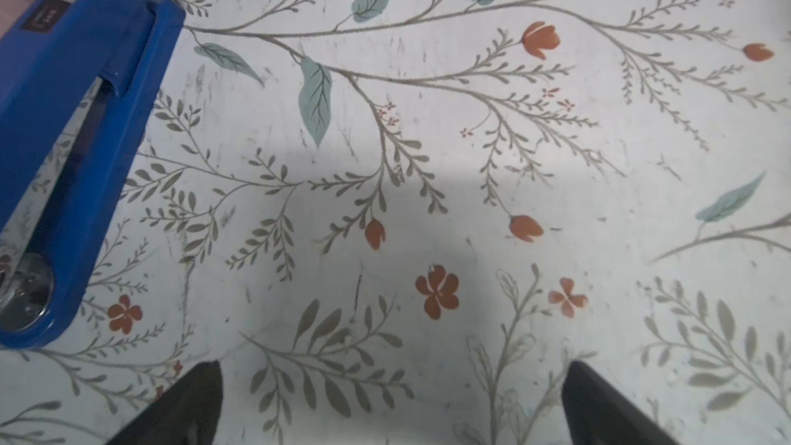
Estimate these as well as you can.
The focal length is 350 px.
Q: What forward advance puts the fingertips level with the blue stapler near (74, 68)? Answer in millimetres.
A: 76mm or so.
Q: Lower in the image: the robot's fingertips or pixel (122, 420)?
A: Pixel (122, 420) is lower in the image.
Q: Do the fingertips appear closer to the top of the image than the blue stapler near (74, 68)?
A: No.
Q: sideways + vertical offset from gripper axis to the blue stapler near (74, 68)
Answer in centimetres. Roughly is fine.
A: Move the gripper 12cm left and 6cm up.
